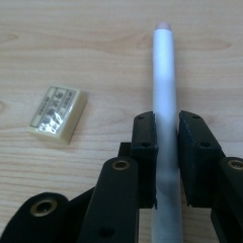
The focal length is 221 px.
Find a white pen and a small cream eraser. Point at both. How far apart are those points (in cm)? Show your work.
White pen: pixel (164, 76), depth ≈ 11.7 cm
Small cream eraser: pixel (57, 111), depth ≈ 12.5 cm
Difference across the image ≈ 6.3 cm
Depth difference = 12.5 - 11.7 = 0.8 cm
Straight-line distance = sqrt(difference across the image^2 + depth difference^2) = sqrt(6.3^2 + 0.8^2) = 6.4 cm
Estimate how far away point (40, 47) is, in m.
0.168
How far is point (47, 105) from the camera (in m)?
0.127
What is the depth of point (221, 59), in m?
0.145
